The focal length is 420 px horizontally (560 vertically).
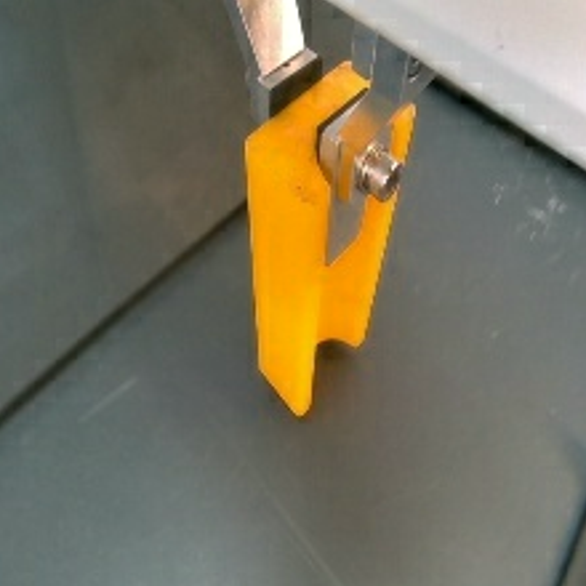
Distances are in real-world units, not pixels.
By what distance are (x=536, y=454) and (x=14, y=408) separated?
0.25m

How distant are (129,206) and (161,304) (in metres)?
0.04

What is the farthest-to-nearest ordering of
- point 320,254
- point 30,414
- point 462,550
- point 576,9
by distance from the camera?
point 30,414 > point 462,550 > point 320,254 > point 576,9

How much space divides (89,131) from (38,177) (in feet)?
0.10

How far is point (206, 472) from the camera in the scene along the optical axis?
18.5cm

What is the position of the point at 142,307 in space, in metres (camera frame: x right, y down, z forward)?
(-0.083, 0.006, 0.227)

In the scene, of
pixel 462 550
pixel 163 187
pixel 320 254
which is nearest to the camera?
pixel 320 254

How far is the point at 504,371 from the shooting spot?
211 mm

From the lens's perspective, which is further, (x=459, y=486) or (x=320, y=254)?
(x=459, y=486)

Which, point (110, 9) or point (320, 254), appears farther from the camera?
point (110, 9)

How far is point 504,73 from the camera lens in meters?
0.07

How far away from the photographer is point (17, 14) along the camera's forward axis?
0.19 metres

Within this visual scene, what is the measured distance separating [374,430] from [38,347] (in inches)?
6.42

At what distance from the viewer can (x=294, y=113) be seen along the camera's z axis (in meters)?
0.13

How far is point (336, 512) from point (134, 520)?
8.7 centimetres

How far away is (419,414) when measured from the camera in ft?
0.66

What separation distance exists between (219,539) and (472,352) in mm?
141

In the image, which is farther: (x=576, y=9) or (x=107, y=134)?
(x=107, y=134)

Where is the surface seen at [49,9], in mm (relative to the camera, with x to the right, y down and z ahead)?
(-117, -102, 196)

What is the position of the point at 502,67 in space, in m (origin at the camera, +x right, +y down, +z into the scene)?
(0.032, -0.026, 0.065)

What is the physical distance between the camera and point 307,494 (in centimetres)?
18.2

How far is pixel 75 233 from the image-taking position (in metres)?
0.20

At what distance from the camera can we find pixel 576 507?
0.591 ft
